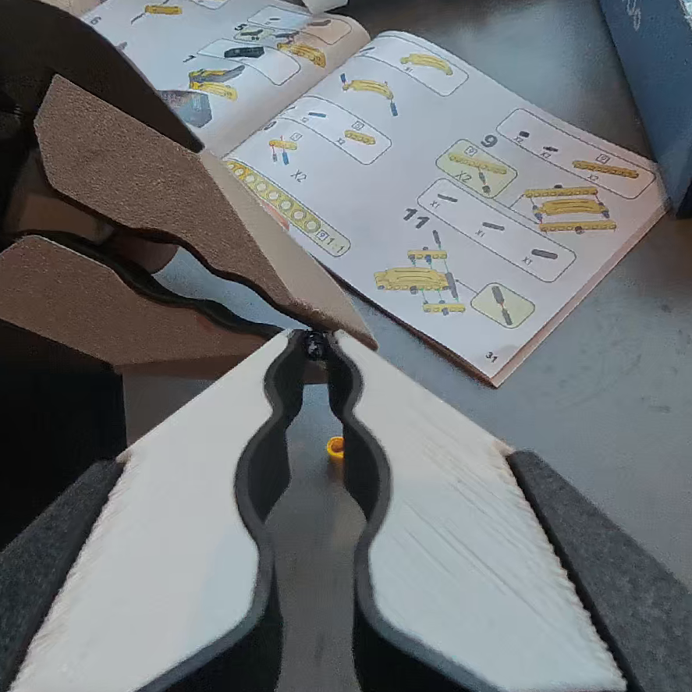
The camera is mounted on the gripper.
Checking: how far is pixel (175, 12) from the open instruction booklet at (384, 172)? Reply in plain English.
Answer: About 207 millimeters apart.
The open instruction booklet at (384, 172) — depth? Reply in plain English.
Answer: 292 millimeters, roughly.
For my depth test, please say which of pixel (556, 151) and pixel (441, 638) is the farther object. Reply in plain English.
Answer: I think pixel (556, 151).
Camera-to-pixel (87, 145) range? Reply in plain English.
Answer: Roughly 158 millimeters.
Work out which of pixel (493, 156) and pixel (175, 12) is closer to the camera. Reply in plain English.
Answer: Pixel (493, 156).
